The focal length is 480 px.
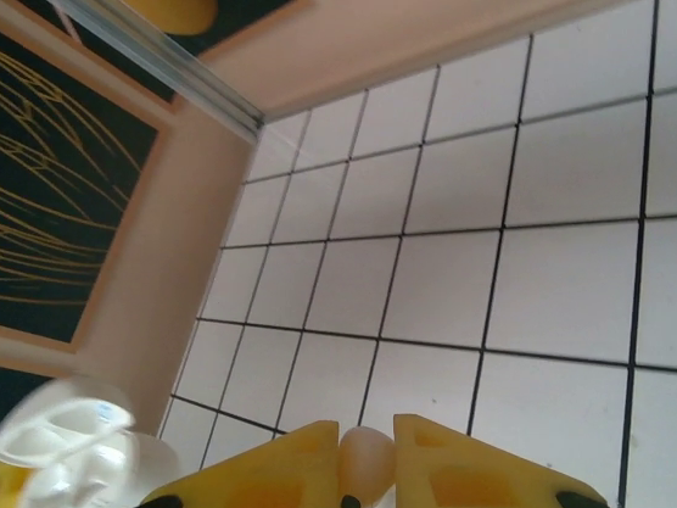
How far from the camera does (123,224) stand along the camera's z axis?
64.8 centimetres

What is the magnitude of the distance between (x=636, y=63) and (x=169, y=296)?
601 millimetres

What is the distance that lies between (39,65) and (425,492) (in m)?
0.689

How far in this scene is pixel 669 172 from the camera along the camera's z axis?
12.43 inches

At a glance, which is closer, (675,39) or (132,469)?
(132,469)

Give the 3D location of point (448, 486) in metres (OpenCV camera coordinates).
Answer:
(0.016, 0.033, 0.067)

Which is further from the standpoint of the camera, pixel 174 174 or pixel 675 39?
pixel 174 174

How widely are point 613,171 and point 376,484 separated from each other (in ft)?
1.089

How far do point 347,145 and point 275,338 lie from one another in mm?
236

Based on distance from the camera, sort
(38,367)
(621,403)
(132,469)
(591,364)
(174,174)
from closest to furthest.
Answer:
(132,469) → (621,403) → (591,364) → (38,367) → (174,174)

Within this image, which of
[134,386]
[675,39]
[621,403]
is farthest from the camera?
[134,386]

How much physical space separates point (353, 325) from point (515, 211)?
0.177m

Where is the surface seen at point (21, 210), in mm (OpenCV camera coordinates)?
(-367, -51, 566)

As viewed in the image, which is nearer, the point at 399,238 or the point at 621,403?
the point at 621,403

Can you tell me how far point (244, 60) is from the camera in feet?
2.200

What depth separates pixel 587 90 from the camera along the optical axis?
0.382m

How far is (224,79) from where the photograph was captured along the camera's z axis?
72.5 cm

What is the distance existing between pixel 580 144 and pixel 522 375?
0.185m

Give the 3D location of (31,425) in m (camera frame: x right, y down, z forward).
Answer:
(-0.089, 0.050, 0.140)

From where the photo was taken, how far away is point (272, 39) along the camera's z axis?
24.29 inches

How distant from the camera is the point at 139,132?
669mm

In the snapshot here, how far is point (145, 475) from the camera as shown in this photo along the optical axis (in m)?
0.134

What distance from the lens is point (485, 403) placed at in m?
0.337
